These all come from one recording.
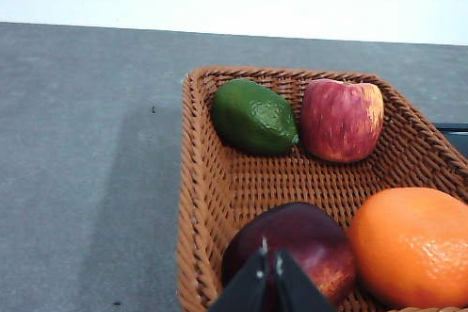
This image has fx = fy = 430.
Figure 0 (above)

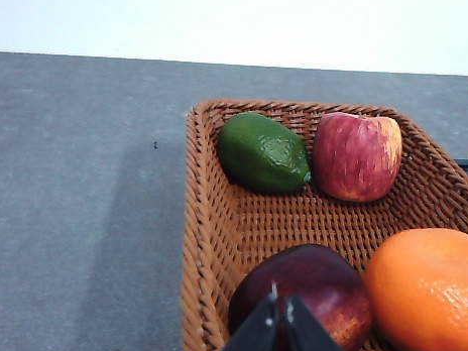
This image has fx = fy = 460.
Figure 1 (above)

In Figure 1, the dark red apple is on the right.
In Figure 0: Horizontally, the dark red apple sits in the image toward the right.
